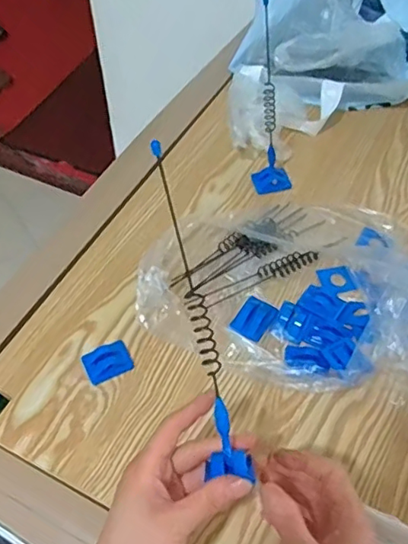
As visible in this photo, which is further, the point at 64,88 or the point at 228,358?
the point at 64,88

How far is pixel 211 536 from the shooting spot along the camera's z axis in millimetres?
441

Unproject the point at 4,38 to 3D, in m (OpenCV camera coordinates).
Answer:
(-0.864, -1.008, 2.466)

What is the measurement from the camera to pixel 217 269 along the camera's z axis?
590 mm

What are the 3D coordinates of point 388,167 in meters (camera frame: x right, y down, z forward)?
(0.235, -0.132, 0.712)

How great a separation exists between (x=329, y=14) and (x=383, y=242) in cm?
31.6

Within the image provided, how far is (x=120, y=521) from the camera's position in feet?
1.12

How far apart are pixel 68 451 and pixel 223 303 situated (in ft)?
0.69

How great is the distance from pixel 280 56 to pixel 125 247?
321mm

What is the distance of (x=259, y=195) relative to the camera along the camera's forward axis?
0.68m

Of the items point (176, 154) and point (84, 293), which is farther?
point (176, 154)

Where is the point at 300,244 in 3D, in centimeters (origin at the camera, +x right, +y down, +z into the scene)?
(10.9, -3.0, 62.5)

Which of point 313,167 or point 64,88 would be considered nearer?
point 313,167

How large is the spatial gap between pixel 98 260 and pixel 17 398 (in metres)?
0.18

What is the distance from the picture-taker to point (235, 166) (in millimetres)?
717

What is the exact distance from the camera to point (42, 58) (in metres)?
2.33

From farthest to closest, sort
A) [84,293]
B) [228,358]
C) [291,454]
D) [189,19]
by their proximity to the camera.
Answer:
[189,19] → [84,293] → [228,358] → [291,454]

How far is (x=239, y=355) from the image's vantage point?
53.9 centimetres

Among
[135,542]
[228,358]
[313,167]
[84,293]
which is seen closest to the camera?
[135,542]

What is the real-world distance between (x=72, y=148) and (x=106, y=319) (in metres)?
1.50

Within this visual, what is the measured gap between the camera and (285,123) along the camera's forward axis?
29.23 inches

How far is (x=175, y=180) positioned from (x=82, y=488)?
0.38 metres

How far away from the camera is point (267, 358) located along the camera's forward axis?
53.7cm
